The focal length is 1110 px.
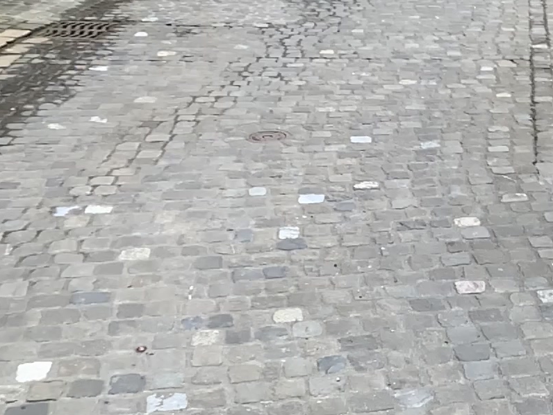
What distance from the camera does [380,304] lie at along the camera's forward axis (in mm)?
3259

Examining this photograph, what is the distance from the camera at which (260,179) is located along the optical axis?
4312mm

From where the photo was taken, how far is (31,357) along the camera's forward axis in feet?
10.1

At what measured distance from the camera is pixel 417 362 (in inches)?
116

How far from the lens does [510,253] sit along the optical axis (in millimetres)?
3541

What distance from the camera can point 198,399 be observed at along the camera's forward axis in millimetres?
2837

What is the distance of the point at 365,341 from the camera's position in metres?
3.06

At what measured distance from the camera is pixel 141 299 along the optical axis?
11.1ft
